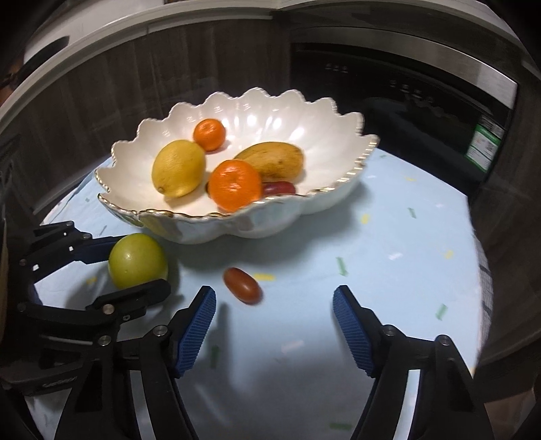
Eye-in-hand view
Q1. How far apart are the small red oval fruit located at x=242, y=284 and the surface at x=200, y=312 in real space, point to point?
a. 2 cm b. 4 cm c. 9 cm
A1. b

Q2. Depth ordering question: the surface at x=337, y=148 in front of the small red oval fruit located at x=242, y=284 relative to the camera?
a. Yes b. No
A2. b

Q3. What distance is the green fruit located at x=137, y=261 from the camera at?
a. 50 cm b. 24 cm c. 11 cm
A3. c

Q4. Which would the camera see as farther away: the surface at x=379, y=68 or the surface at x=313, y=281?
a. the surface at x=379, y=68 b. the surface at x=313, y=281
A4. a

Q5. distance the surface at x=379, y=68 and the green fruit located at x=137, y=261
a. 48 cm b. 100 cm
A5. a

Q6. Report the depth difference of the surface at x=412, y=271 with respect to the surface at x=149, y=293.
a. 2 cm b. 3 cm c. 7 cm d. 14 cm
A6. b

Q7. depth check: the surface at x=135, y=323 beyond the surface at x=200, y=312?
a. Yes b. No
A7. a

Q8. Give me the direct distance from the surface at x=412, y=271 to the surface at x=313, y=281.
a. 9 cm b. 34 cm c. 4 cm d. 17 cm
A8. a

